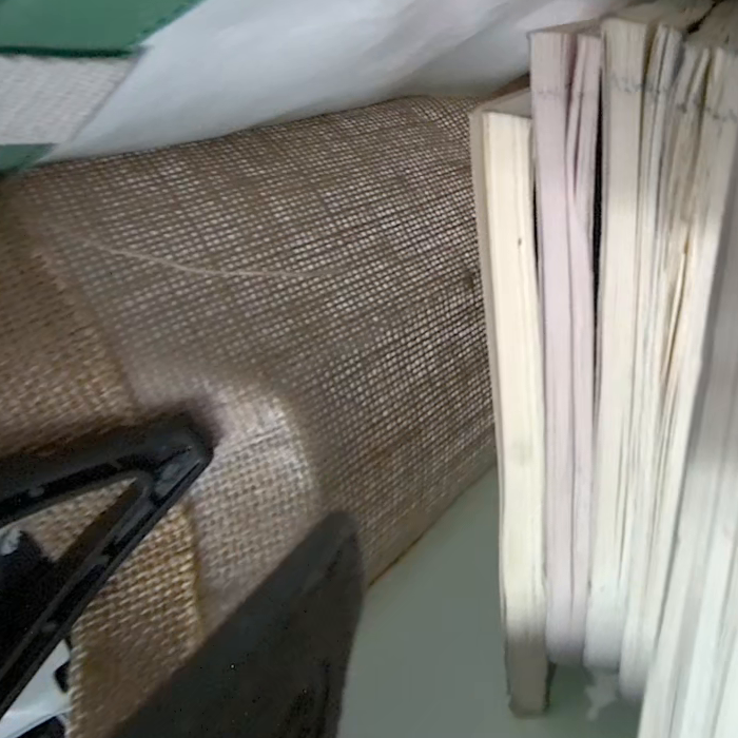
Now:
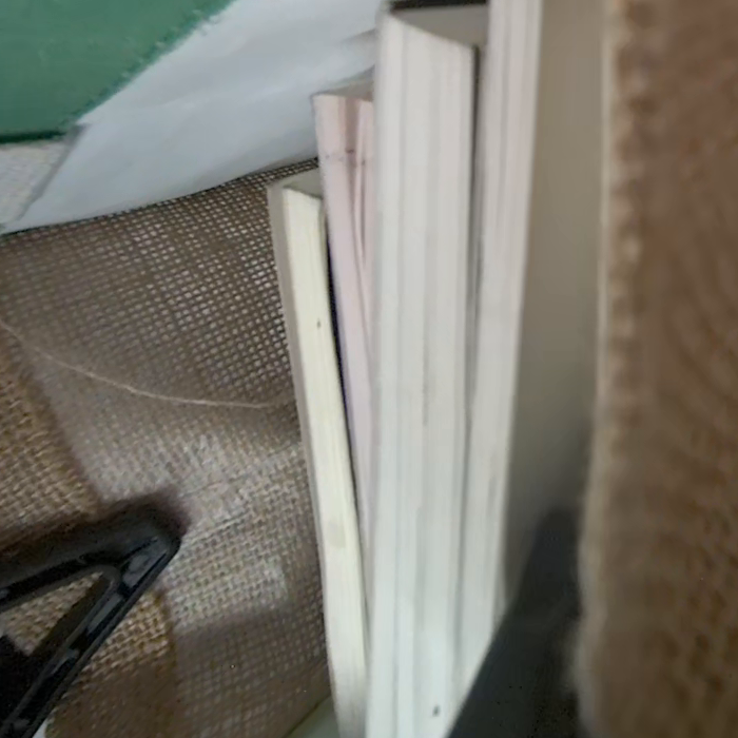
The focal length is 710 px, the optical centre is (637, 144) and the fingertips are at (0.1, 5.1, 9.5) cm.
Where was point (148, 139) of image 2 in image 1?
[196, 68]
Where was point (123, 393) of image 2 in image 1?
[159, 303]
